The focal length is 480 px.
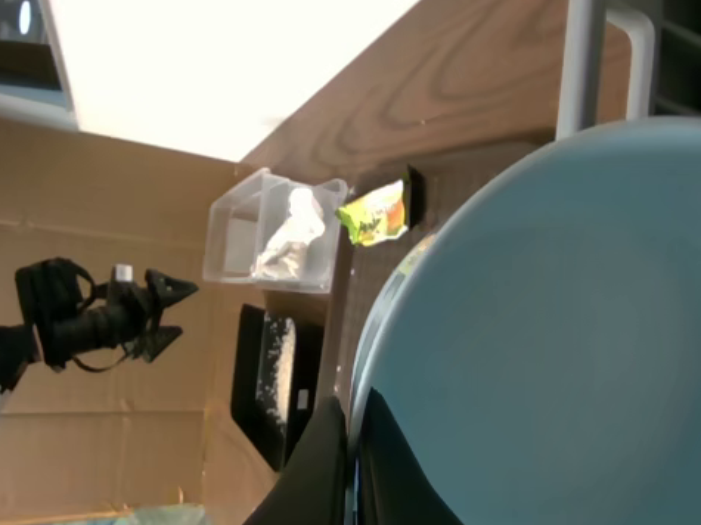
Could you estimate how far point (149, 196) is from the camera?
3.564ft

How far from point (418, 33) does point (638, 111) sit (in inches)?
13.06

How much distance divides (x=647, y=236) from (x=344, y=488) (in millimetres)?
109

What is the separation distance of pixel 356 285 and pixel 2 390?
426mm

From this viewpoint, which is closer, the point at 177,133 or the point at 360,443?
the point at 360,443

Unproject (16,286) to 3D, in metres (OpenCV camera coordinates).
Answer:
(-0.420, 0.031, 0.592)

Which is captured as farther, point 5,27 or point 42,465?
point 42,465

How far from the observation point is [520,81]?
0.336m

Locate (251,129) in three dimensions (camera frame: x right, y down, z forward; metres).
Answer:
(-0.192, -0.259, 0.923)

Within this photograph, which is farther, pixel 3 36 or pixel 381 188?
pixel 3 36

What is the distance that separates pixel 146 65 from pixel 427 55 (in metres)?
0.449

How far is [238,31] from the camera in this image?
573mm

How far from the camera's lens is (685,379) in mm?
140

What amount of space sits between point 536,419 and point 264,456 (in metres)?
0.536

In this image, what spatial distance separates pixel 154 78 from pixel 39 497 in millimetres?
886

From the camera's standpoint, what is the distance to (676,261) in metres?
0.132

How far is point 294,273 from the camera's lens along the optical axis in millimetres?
629

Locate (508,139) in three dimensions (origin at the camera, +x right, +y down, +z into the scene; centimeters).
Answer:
(11.2, -8.8, 34.2)

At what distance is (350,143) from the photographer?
1.934ft

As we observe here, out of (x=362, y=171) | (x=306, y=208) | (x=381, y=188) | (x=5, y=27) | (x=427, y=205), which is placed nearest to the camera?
(x=427, y=205)

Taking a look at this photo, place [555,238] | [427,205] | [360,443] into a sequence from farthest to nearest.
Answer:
1. [427,205]
2. [555,238]
3. [360,443]

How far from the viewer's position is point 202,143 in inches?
41.07

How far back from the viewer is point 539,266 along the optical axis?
12.5 cm
